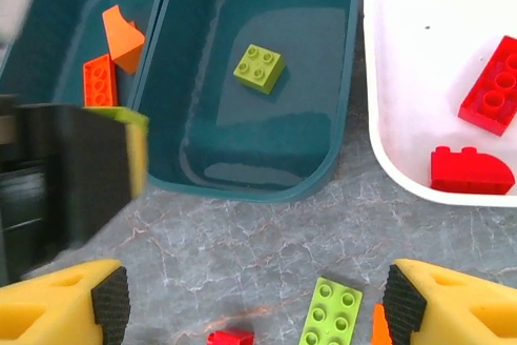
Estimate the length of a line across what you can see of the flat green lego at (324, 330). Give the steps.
Physical size ≈ 3.2 cm
Edge pixels: (303, 325), (351, 337)
Size in pixels = sqrt((351 - 303)^2 + (337 - 325)^2) = 49 px
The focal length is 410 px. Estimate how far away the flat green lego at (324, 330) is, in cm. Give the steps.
Depth = focal length * physical size / size in pixels = 410 * 3.2 / 49 = 26.8 cm
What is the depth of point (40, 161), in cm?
15.1
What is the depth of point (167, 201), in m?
0.358
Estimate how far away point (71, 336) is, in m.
0.066
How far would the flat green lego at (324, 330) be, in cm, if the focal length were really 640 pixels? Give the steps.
Depth = focal length * physical size / size in pixels = 640 * 3.2 / 49 = 41.8 cm
